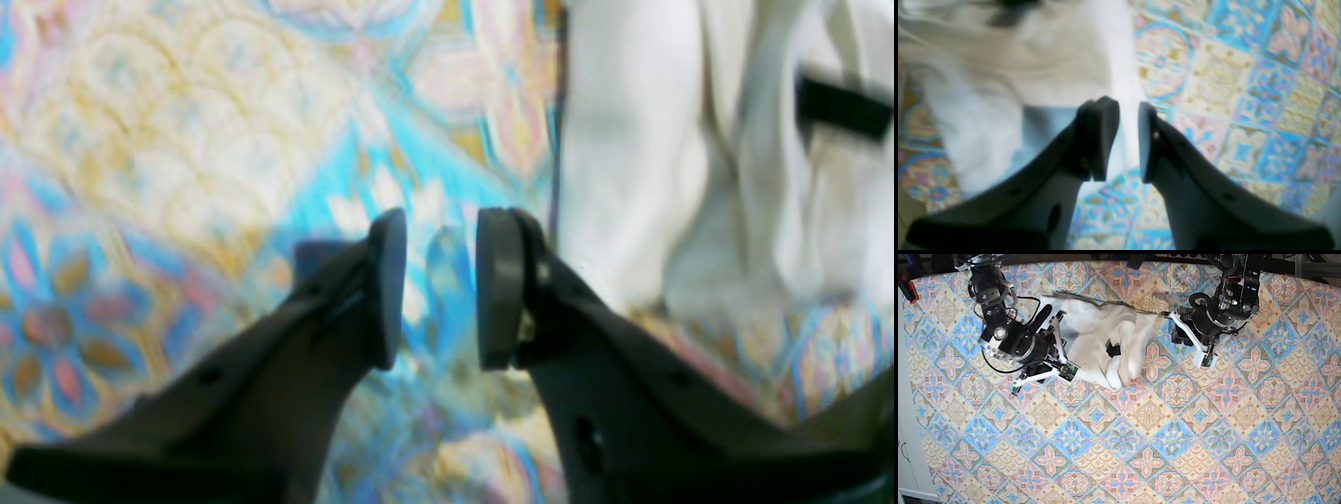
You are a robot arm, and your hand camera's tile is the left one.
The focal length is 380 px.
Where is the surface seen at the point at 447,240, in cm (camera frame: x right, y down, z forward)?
(-0.3, -0.7, 16.5)

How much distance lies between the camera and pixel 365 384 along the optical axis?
0.162 m

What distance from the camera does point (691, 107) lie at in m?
0.190

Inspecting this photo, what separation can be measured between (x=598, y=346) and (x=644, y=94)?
160mm

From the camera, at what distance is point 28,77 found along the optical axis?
122 millimetres

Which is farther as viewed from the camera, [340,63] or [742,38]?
[742,38]

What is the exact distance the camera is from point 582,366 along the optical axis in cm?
7.6

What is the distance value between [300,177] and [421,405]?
0.359ft

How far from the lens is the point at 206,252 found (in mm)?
141

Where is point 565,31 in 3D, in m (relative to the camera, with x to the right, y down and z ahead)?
(0.050, -0.100, 0.170)

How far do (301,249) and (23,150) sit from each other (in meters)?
0.094

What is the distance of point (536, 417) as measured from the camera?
18.5 centimetres

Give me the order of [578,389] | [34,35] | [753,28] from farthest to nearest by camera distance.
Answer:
[753,28] > [34,35] > [578,389]

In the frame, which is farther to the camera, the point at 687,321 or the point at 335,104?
the point at 687,321

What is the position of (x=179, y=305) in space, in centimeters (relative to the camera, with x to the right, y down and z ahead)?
(-10.2, 1.9, 14.1)

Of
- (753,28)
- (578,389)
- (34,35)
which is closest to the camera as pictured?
(578,389)

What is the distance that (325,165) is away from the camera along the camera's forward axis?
14.9 centimetres

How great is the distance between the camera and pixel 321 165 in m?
0.149

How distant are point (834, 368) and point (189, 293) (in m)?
0.351

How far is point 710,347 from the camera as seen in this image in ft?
0.686

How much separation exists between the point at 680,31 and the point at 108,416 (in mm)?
293

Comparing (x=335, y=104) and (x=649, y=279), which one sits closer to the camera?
(x=335, y=104)

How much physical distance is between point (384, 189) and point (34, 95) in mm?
119
